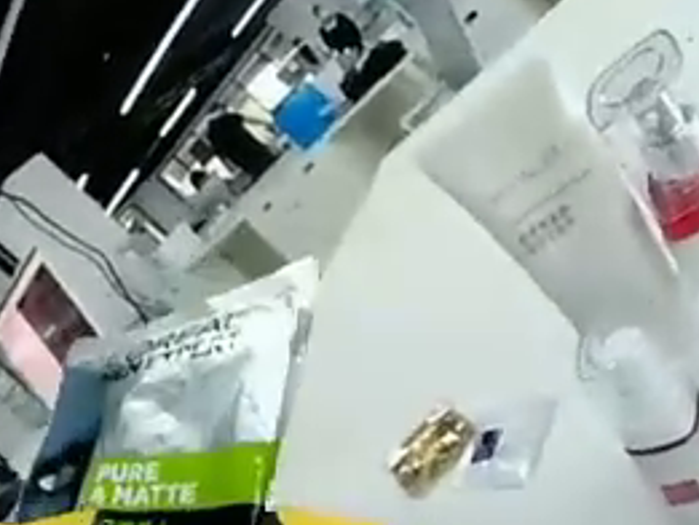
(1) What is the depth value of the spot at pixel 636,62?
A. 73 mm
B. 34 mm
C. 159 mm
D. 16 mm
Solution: C
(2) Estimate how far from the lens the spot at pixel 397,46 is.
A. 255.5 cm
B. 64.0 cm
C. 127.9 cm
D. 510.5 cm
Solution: A
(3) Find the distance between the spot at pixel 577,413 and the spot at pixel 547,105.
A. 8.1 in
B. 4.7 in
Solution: A
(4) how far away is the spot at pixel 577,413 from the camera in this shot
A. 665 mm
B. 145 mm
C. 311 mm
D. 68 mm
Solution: C
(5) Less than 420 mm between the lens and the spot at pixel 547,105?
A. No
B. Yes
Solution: B
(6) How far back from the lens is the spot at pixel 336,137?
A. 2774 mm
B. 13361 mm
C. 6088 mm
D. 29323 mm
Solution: A
